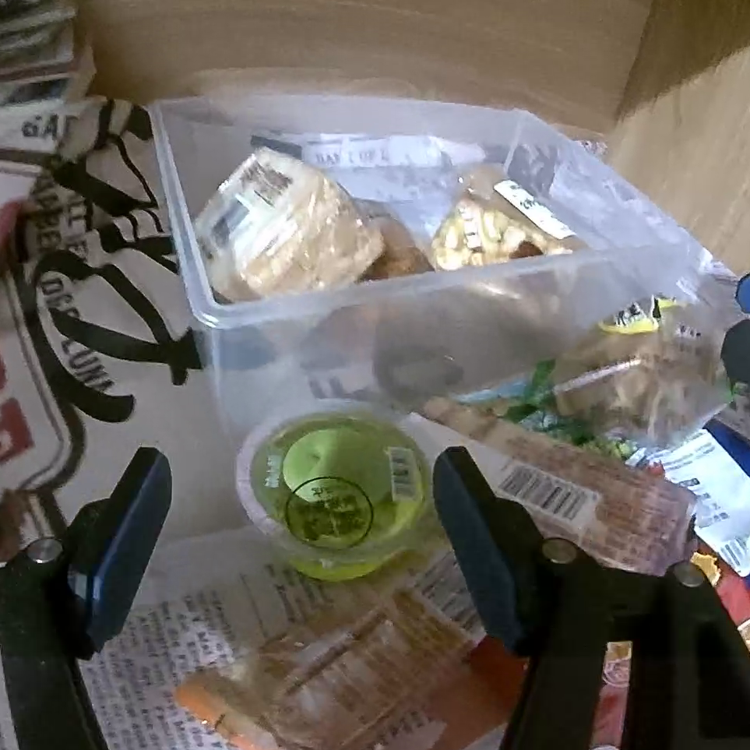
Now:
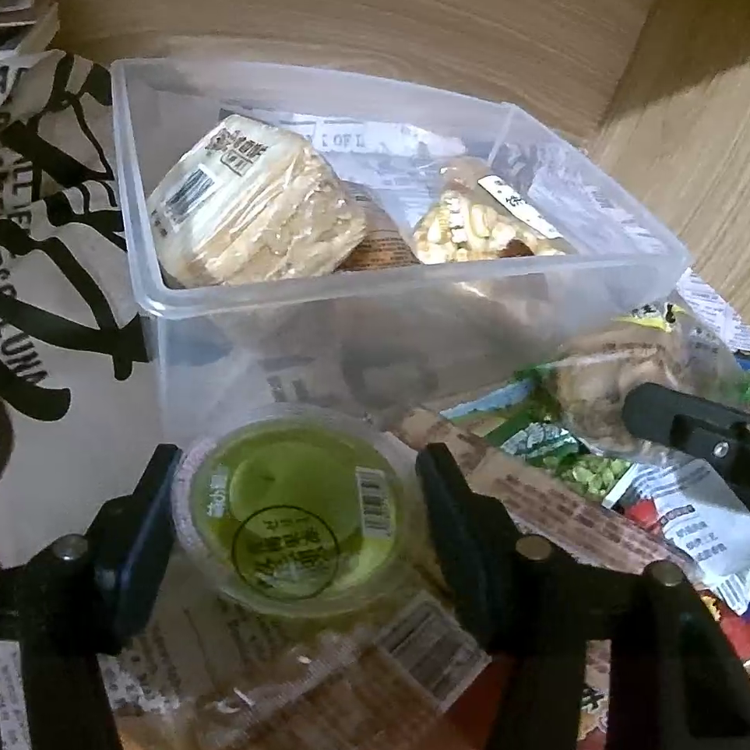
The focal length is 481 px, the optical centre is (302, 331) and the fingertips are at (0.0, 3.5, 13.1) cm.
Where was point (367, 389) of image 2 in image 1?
[397, 383]
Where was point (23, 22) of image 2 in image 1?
[66, 74]
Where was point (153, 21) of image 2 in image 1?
[180, 58]
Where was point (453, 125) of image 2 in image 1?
[471, 133]
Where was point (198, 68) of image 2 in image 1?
[228, 103]
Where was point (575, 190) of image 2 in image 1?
[595, 184]
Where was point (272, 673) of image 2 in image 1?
[315, 627]
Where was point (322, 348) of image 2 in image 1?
[354, 349]
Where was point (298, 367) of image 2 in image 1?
[334, 367]
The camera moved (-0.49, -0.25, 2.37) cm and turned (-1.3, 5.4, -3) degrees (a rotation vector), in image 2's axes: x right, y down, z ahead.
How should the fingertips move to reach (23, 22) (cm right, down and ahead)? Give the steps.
Match in image 1: (66, 74)
Lens distortion: too large to triangulate
Depth by eye ≈ 13.2 cm
Right of the camera ≈ -10.7 cm
Down from the camera ≈ -11.8 cm
From the fingertips = (right, down, depth) - fingertips = (-10.7, -11.8, 13.2) - (0.0, 3.5, 13.1) = (-10.7, -15.3, 0.1) cm
Would the fingertips close on that exact spot? no
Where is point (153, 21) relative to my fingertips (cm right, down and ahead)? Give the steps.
Match in image 1: (180, 58)
Lens distortion: too large to triangulate
Depth by eye ≈ 23.7 cm
Right of the camera ≈ -9.1 cm
Down from the camera ≈ -18.8 cm
From the fingertips = (right, down, depth) - fingertips = (-9.1, -18.8, 23.7) - (0.0, 3.5, 13.1) = (-9.1, -22.3, 10.6) cm
Would the fingertips close on that exact spot? no
